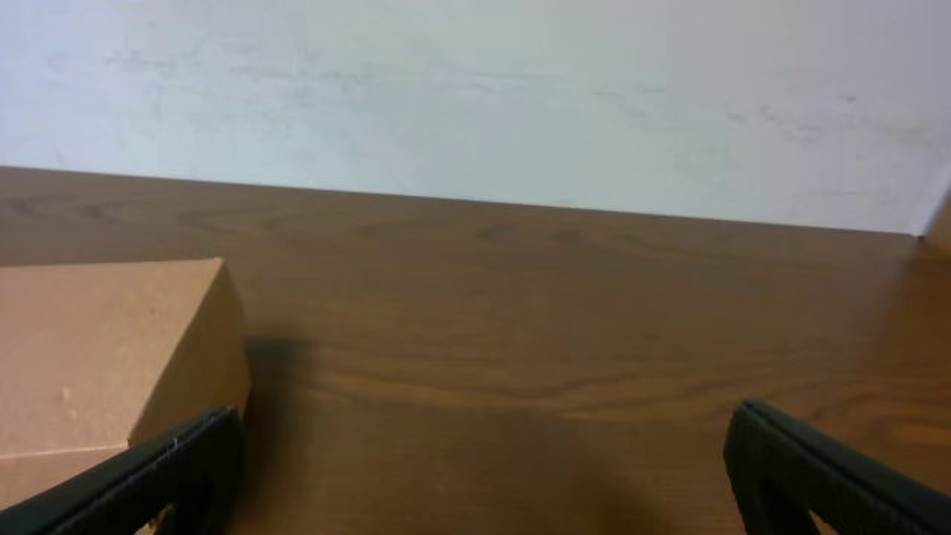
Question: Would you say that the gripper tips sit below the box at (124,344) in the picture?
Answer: Yes.

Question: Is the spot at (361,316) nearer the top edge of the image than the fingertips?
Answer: Yes.

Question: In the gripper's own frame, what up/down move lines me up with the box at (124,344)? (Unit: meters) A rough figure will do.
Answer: 0.04 meters down.

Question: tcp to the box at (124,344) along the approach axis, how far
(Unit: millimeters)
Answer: 99 millimeters.

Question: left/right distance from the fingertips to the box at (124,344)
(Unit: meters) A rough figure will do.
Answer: 0.15 meters to the left.

